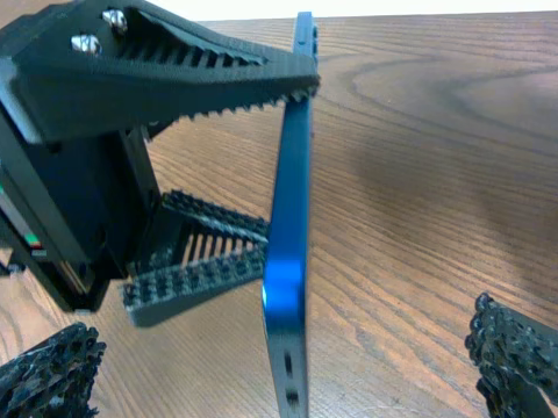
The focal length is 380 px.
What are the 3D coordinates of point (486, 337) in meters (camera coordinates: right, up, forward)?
(0.045, -0.028, 0.082)

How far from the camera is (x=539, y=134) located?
0.301 m

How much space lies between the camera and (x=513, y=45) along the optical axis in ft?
1.148

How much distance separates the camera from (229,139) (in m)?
0.482

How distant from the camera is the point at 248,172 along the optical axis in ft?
1.437

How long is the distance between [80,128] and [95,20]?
36mm

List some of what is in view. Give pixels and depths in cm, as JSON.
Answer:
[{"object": "phone", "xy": [290, 232], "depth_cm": 7.6}]

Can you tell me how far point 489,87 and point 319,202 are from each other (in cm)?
18.5

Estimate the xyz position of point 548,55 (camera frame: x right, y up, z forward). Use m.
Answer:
(0.233, 0.134, 0.330)

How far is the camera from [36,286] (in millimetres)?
535

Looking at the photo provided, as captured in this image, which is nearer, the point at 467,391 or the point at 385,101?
the point at 467,391

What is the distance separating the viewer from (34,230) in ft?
0.352

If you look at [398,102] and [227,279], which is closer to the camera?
[227,279]

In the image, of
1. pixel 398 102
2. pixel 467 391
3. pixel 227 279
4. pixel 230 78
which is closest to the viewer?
pixel 230 78

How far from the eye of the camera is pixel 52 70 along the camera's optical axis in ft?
0.258

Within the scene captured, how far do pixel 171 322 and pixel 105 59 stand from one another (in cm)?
34.3

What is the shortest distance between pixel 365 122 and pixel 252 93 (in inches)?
12.25

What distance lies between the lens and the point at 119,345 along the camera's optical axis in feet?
1.328
